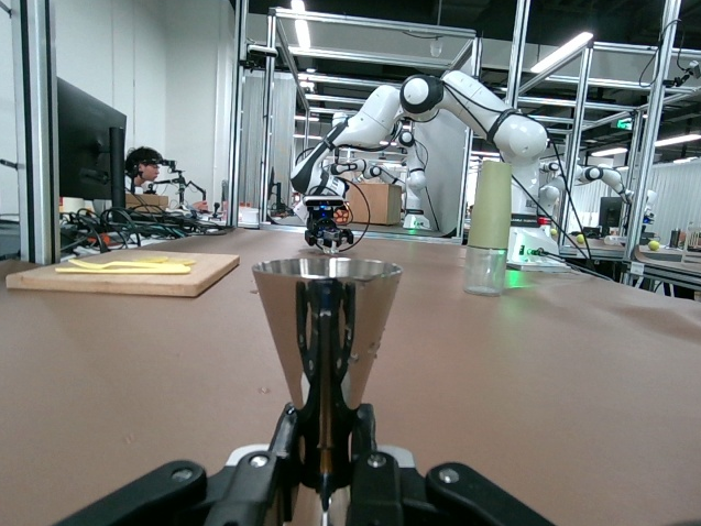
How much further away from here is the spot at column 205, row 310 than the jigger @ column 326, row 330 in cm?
39.6 centimetres
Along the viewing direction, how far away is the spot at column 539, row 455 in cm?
24.7 centimetres
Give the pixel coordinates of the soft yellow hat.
This image doesn't seem to have a soft yellow hat in it.
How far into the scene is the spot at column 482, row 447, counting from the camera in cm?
25.1 centimetres
